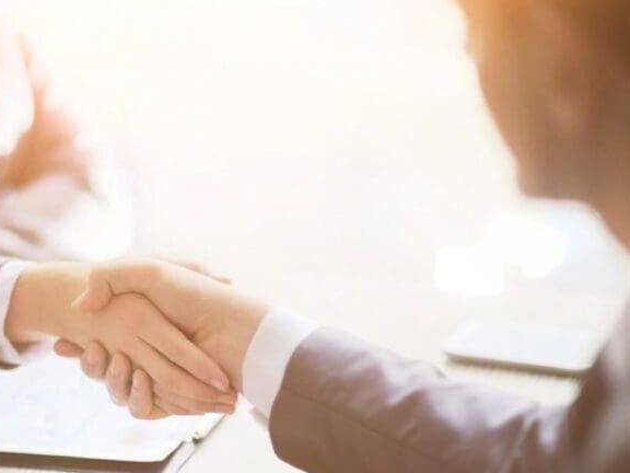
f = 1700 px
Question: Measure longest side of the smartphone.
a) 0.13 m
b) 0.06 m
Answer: a

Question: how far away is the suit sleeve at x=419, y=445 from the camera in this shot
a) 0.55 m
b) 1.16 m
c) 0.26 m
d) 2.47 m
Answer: b

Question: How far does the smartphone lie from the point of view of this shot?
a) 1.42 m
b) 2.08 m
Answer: a

